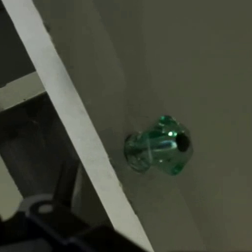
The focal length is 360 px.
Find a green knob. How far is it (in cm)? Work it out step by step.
Position in the image: (160, 146)
Edge pixels: (130, 167), (189, 134)
Span in the image = √((189 − 130)² + (167 − 134)²) = 68 px
True span ≈ 3.4 cm
Distance = focal length × true span ÷ span in the image = 360 × 3.4 ÷ 68 = 18.0 cm
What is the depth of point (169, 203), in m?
0.20
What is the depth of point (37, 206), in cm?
11.5
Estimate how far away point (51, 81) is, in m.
0.18
